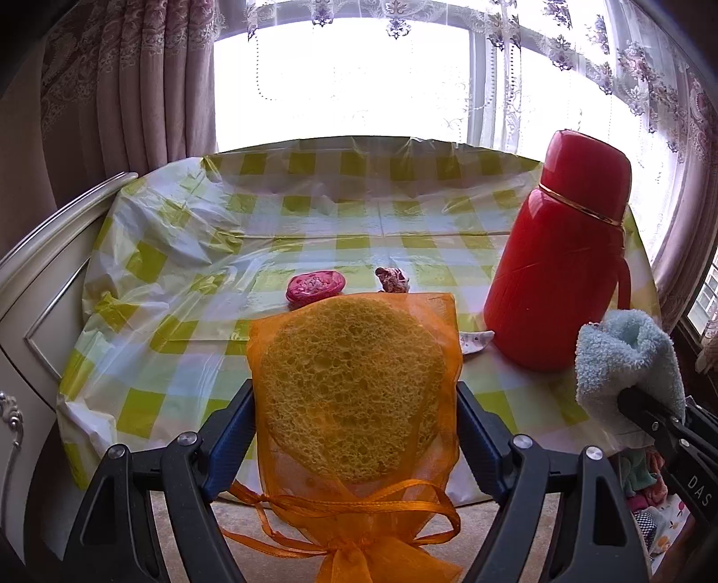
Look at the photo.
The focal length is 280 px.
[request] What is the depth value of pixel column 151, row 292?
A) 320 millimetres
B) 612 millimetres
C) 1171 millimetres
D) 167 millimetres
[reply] A
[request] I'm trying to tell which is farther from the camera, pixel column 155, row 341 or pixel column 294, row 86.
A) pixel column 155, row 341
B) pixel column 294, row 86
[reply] B
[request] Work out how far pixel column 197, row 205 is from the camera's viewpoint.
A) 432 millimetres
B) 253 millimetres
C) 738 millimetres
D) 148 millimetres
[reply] A
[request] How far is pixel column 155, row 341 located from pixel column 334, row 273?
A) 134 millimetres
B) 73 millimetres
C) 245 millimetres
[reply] C
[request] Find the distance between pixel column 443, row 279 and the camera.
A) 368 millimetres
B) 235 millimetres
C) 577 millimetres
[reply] A
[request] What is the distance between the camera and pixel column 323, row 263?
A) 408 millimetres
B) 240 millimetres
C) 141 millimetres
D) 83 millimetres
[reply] A
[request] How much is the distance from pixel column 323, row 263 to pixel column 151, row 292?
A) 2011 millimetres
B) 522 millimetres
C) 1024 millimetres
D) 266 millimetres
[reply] D
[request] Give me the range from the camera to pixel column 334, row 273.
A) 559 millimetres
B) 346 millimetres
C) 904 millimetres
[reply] B
